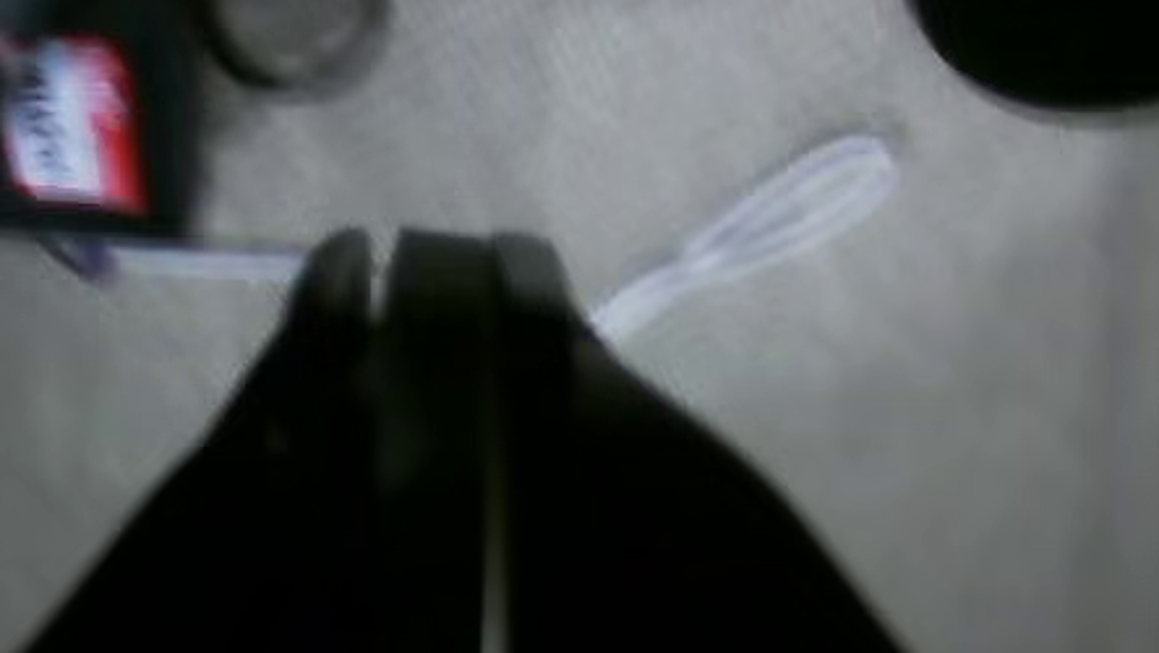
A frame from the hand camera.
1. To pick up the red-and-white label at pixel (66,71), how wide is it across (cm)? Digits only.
5
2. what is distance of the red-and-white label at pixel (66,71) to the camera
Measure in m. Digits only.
0.56
